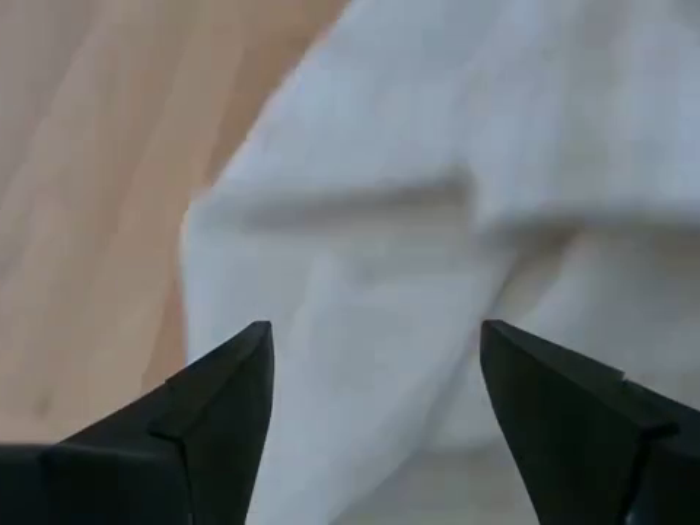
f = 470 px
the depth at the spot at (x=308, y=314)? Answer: Roughly 0.218 metres from the viewpoint.
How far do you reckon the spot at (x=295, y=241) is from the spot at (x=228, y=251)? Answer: The distance is about 0.036 metres.
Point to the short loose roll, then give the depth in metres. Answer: The camera can't see the short loose roll from here.
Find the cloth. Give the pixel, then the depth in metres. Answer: (x=474, y=190), 0.229 metres
